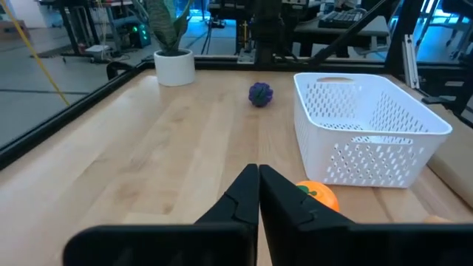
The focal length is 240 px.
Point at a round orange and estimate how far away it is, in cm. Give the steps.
Pixel: (312, 188)
Endpoints: (303, 181), (337, 203)
Span in pixels = √((337 − 303)² + (203 − 181)²) = 40 px
Physical span ≈ 3.8 cm
Distance = focal length × physical span ÷ span in pixels = 240 × 3.8 ÷ 40 = 22.8 cm
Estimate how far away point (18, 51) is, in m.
4.10
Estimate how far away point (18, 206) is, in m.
0.27
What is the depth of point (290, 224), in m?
0.06
